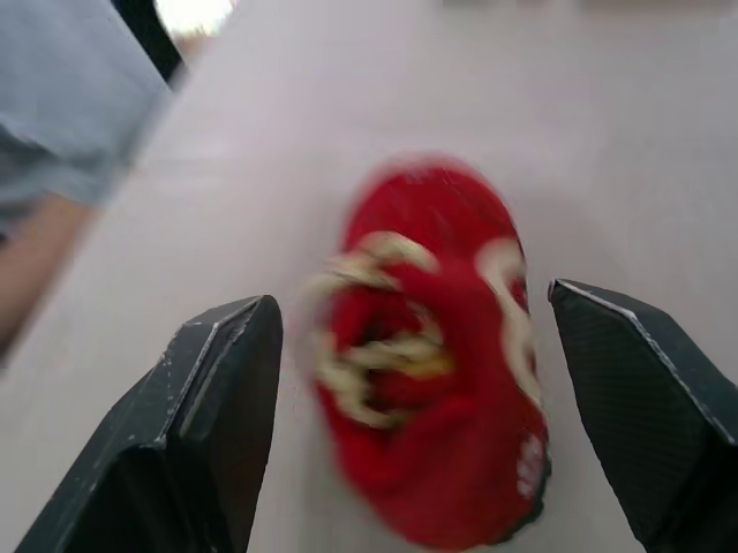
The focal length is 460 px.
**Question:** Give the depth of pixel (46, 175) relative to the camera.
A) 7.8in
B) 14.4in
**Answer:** B)

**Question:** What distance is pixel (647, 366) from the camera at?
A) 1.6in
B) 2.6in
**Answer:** B)

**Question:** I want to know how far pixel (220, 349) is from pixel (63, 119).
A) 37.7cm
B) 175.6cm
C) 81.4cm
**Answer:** A)

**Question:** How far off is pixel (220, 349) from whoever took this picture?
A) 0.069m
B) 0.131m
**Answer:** A)

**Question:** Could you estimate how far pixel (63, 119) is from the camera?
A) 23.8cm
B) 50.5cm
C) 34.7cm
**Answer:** C)

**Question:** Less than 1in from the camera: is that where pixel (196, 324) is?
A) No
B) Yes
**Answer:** A)

